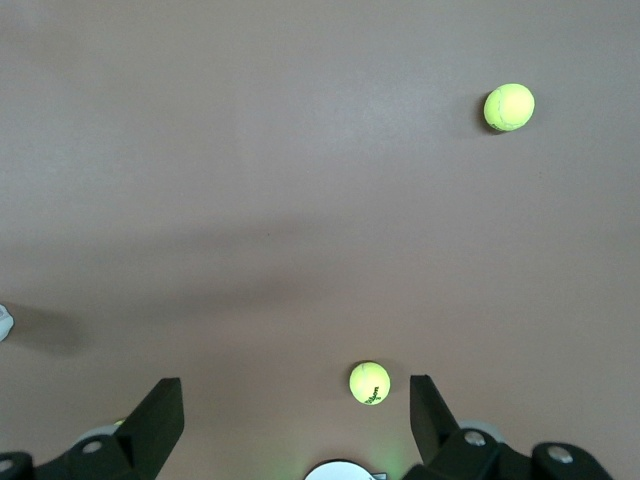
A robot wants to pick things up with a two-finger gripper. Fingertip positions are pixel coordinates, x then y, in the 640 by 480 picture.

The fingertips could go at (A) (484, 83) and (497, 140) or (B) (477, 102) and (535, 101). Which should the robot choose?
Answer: B

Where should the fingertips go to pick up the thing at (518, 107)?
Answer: [[500, 79], [510, 136]]

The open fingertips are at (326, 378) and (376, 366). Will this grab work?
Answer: No

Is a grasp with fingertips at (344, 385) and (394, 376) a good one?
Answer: Yes

